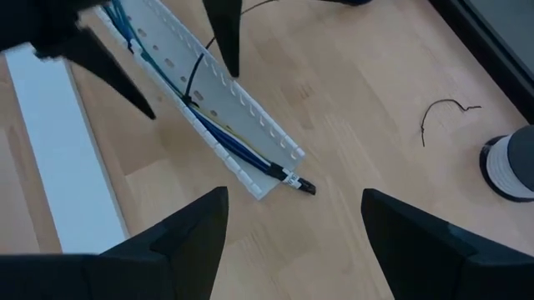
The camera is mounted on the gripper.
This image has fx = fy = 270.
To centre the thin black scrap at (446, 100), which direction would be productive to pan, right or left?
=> right
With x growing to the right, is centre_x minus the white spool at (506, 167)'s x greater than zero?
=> no
